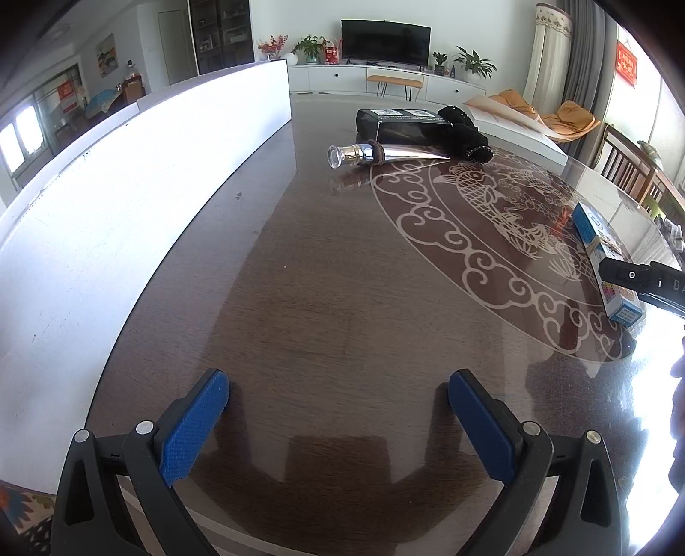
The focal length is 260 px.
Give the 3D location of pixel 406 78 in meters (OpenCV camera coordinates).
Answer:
(0.691, -2.107, 1.824)

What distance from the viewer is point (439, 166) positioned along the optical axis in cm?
23.6

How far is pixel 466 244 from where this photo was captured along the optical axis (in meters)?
0.167

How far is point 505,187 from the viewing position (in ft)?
0.728

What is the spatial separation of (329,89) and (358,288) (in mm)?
2938

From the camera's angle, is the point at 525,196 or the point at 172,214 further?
the point at 525,196

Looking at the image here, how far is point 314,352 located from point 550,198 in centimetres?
32.3

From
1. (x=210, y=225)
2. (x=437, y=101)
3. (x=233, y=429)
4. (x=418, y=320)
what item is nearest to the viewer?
(x=233, y=429)

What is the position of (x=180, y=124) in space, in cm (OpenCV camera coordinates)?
(-11.3, -12.6, 13.7)

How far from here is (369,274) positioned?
0.152m

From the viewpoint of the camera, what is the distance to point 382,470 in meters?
0.093

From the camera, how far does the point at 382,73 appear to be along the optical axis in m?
1.862

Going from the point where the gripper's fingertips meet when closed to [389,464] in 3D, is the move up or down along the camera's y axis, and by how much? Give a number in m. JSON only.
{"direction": "down", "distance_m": 0.037}

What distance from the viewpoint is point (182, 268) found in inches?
6.24

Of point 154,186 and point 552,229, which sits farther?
point 552,229

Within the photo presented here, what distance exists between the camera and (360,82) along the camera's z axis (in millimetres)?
2001

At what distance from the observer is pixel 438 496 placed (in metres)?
0.083

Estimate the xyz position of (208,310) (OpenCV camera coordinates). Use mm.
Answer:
(-73, 8, 139)

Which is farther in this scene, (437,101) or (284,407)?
(437,101)

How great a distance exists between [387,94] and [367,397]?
283.1 cm

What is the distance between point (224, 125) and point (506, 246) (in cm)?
26.2

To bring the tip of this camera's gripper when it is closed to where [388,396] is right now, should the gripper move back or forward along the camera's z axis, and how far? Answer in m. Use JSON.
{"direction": "back", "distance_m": 0.018}

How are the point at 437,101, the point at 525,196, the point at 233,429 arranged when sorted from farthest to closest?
the point at 437,101
the point at 525,196
the point at 233,429

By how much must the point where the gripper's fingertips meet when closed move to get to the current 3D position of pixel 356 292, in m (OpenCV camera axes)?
(0.012, -0.037, 0.014)

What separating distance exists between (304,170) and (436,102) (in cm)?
274.7

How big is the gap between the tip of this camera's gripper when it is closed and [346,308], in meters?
0.031

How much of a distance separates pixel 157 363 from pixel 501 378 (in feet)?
0.608
